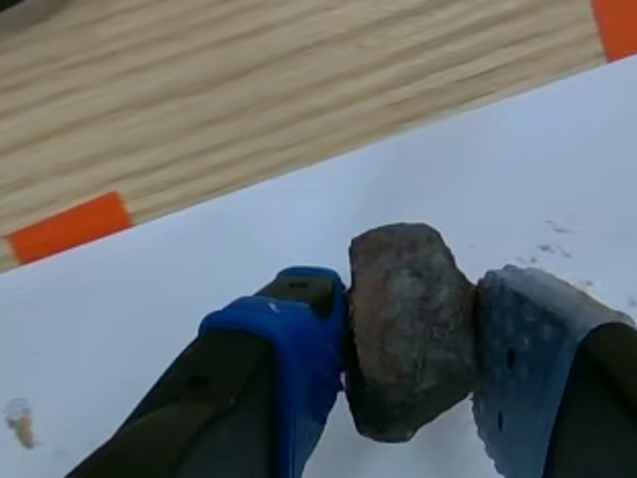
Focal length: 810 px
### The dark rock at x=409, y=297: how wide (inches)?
roughly 0.8 in

